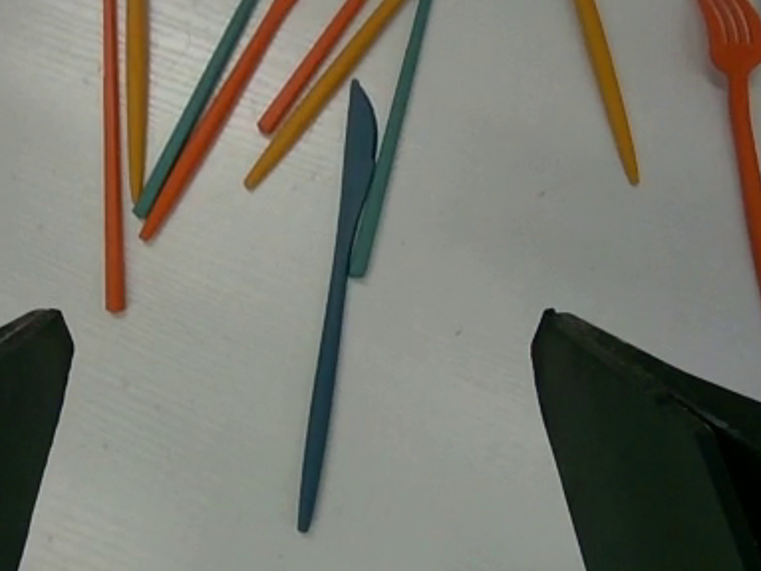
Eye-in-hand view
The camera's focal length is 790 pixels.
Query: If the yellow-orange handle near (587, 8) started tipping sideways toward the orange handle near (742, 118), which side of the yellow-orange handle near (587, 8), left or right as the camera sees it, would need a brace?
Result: right
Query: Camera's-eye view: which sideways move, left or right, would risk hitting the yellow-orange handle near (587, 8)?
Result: right
